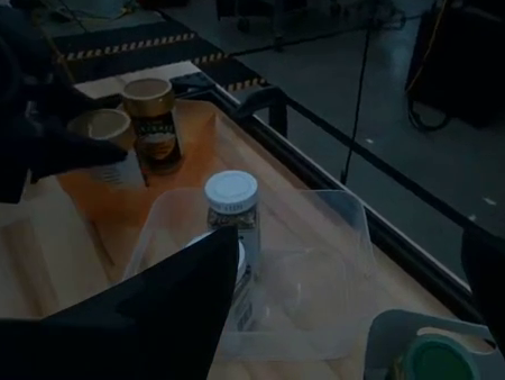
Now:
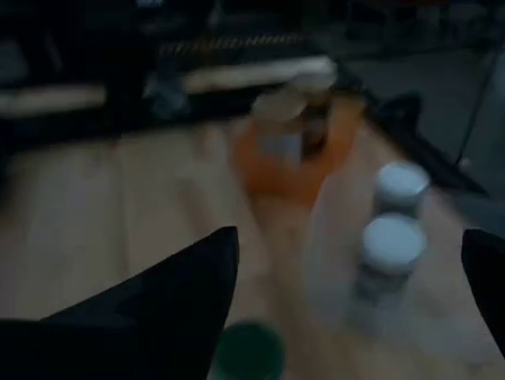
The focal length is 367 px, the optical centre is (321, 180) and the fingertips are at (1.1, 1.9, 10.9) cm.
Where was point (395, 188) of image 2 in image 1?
[221, 197]
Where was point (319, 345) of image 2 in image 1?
out of view
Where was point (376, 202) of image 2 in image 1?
[210, 213]
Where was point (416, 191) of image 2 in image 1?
[246, 196]
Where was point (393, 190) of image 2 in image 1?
[219, 199]
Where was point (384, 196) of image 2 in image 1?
[212, 206]
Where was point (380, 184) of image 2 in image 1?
[207, 195]
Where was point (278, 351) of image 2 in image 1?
out of view
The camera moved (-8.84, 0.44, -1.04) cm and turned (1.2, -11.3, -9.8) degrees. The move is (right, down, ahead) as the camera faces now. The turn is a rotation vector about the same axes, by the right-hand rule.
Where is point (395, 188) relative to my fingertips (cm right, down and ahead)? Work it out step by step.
In image 1: (221, 197)
Lens distortion: small
Without the rotation = (221, 197) rotated by (-1.2, 11.3, 9.8) degrees = (293, 193)
Disparity in x = 293 - 395 = -102 px
Pixels from centre = 293 - 321 = -28 px
Depth = (focal length · move right - pixels from centre · move ahead) / disparity = (367 · (-8.84) - (-28) · (-1.04)) / (-102) = (-3244.28 - 29.12) / (-102) = -3273.4 / (-102) = 32.1 cm
Right of the camera = (x - centre x) · depth / focal length = (395 - 321) · 32.1 / 367 = 6.5 cm
Down from the camera = (y - centre y) · depth / focal length = (188 - 180) · 32.1 / 367 = 0.7 cm
Offset = (right, down, depth) - fingertips = (6.5, 0.7, 32.1) - (1.1, 1.9, 10.9) = (5.4, -1.2, 21.2) cm
Between the fingers? no
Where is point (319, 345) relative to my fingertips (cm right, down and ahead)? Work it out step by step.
In image 1: out of view, so can't triangulate
Depth by eye ≈ 32.1 cm
Right of the camera ≈ -0.2 cm
Down from the camera ≈ 14.6 cm
Offset = (right, down, depth) - fingertips = (-0.2, 14.6, 32.1) - (1.1, 1.9, 10.9) = (-1.3, 12.7, 21.2) cm
Between the fingers? no
